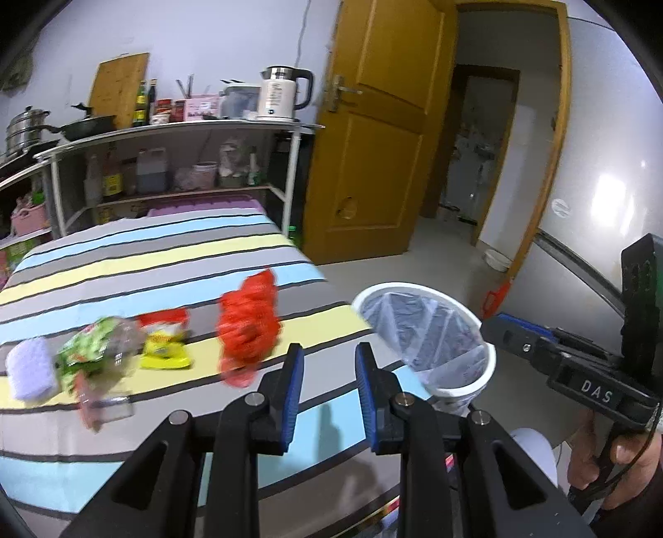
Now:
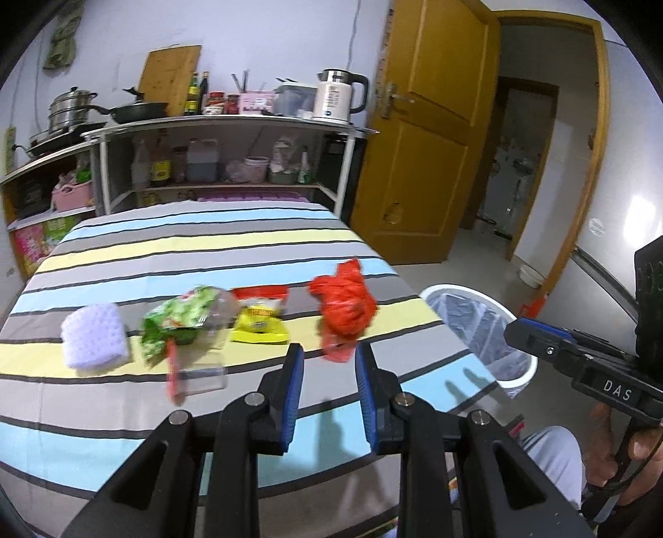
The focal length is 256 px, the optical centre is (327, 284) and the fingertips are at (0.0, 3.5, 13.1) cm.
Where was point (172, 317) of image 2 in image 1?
[78, 351]
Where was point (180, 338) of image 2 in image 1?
[89, 370]
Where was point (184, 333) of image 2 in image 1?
[88, 365]
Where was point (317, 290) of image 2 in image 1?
[226, 307]
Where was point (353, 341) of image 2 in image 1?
[256, 363]
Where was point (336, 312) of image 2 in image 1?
[226, 335]
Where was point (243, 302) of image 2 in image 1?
[146, 328]
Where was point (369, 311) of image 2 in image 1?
[268, 330]
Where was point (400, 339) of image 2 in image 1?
[314, 356]
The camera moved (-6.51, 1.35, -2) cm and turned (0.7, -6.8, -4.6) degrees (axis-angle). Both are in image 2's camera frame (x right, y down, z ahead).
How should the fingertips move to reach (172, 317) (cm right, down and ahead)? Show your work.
Same point in image 1: (78, 351)
Lens distortion: too large to triangulate
Depth ≈ 15.3 cm
Right of the camera ≈ -10.8 cm
Down from the camera ≈ 2.4 cm
From the fingertips = (right, down, depth) - fingertips = (-10.8, 2.4, 15.3) - (0.0, 3.5, 13.1) = (-10.8, -1.1, 2.2) cm
Between the fingers? no
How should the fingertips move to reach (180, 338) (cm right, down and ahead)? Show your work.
Same point in image 1: (89, 370)
Lens distortion: too large to triangulate
Depth ≈ 15.9 cm
Right of the camera ≈ -10.6 cm
Down from the camera ≈ 3.9 cm
From the fingertips = (right, down, depth) - fingertips = (-10.6, 3.9, 15.9) - (0.0, 3.5, 13.1) = (-10.6, 0.4, 2.8) cm
Between the fingers? no
